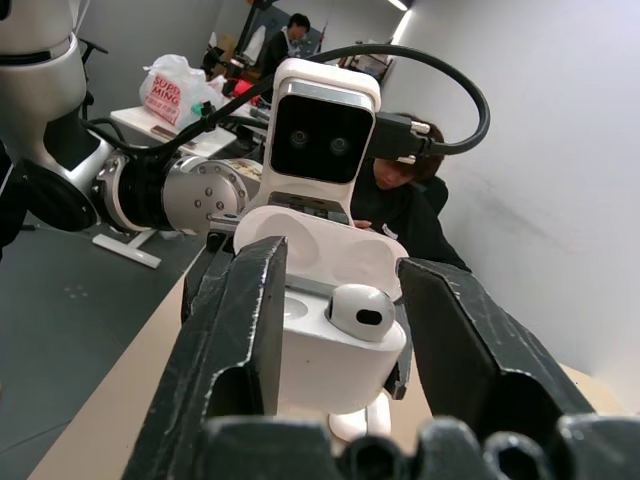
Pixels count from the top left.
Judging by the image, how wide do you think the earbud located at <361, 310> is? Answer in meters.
0.018
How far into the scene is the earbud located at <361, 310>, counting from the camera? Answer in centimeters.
11.0
